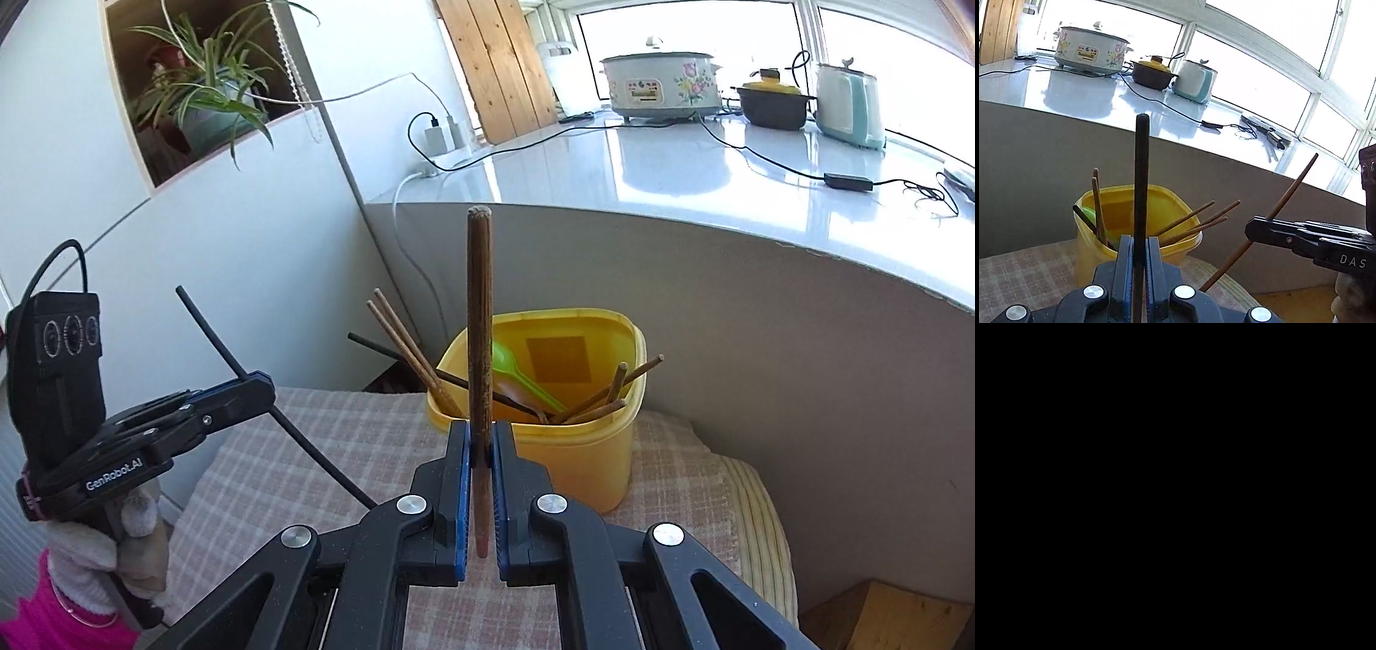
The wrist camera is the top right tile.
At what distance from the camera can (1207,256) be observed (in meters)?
0.549

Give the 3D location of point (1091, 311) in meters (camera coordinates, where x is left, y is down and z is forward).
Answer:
(0.026, 0.047, 0.065)

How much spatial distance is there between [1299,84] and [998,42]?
4.732 feet

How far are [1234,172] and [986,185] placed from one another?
45.5cm

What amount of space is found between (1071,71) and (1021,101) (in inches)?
16.71

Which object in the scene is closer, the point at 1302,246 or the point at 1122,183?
the point at 1302,246

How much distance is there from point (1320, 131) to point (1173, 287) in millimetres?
1729

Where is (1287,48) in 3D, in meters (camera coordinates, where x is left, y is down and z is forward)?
(-0.624, -0.621, 1.177)

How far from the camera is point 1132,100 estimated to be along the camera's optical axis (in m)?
0.587

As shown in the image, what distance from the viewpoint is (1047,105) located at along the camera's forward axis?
14.05 inches

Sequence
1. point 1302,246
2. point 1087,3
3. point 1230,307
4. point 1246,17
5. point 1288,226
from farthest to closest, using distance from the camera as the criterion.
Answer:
point 1246,17 → point 1087,3 → point 1230,307 → point 1288,226 → point 1302,246

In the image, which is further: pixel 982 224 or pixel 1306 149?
pixel 1306 149

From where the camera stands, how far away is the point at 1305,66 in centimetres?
122.2

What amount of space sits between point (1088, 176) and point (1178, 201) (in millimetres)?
161

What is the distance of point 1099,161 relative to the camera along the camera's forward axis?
1.260ft

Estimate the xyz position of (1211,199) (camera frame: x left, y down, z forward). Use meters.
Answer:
(-0.066, 0.071, 0.474)

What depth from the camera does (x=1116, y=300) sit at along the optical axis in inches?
2.72

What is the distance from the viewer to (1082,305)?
6.4 cm

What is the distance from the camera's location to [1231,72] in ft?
3.865

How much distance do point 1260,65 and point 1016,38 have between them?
112.5cm

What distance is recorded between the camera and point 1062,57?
703mm

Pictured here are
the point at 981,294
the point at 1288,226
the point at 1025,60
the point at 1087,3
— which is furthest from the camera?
the point at 1087,3

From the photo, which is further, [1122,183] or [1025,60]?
[1025,60]
